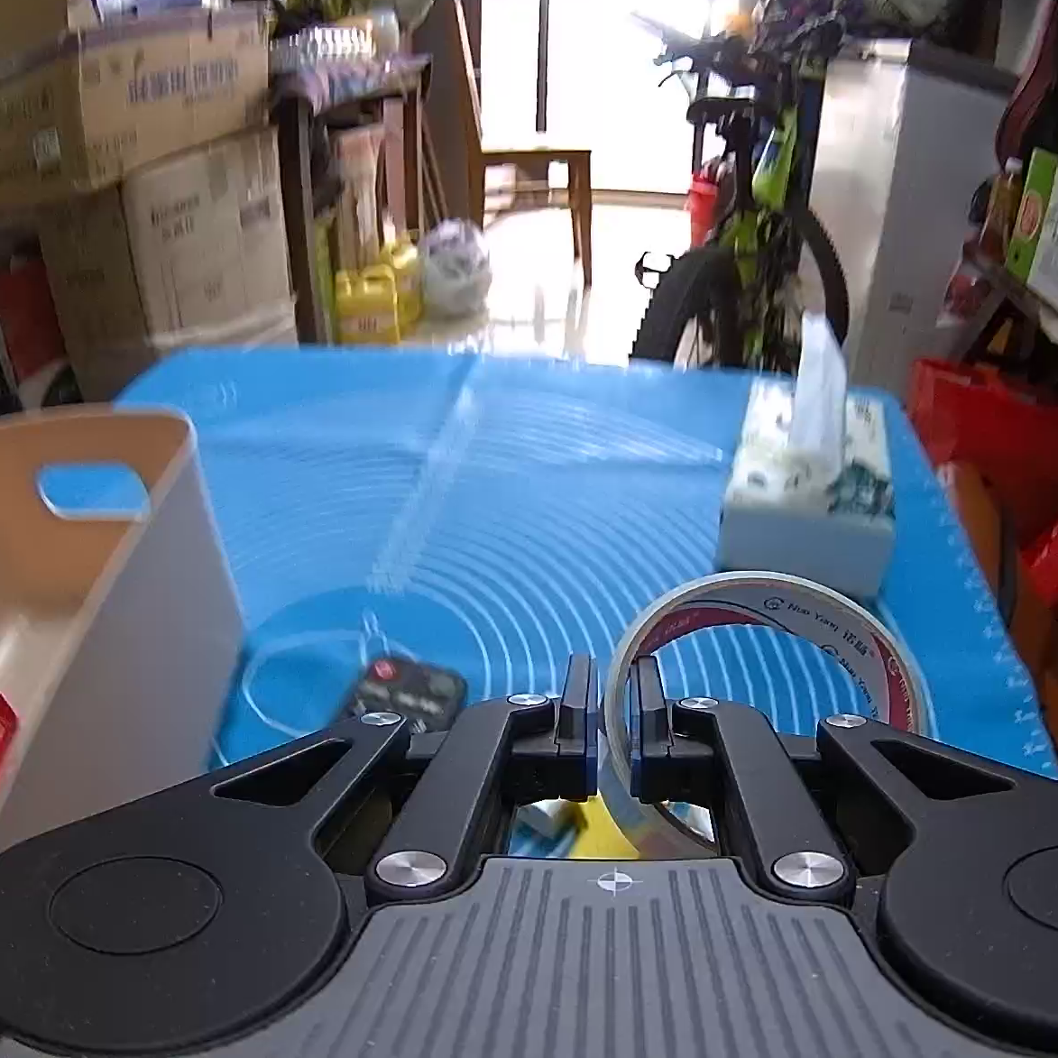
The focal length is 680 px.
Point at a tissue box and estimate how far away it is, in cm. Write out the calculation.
Position in the image: (790, 526)
Edges: (734, 468), (893, 504)
Span in pixels = sqrt((893 - 734)**2 + (504 - 468)**2) = 163 px
True span ~ 8.5 cm
Depth = focal length * true span / span in pixels = 680 * 8.5 / 163 = 35.5 cm
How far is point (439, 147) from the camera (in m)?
1.763
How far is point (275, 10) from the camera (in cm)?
85.5
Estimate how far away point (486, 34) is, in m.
1.954
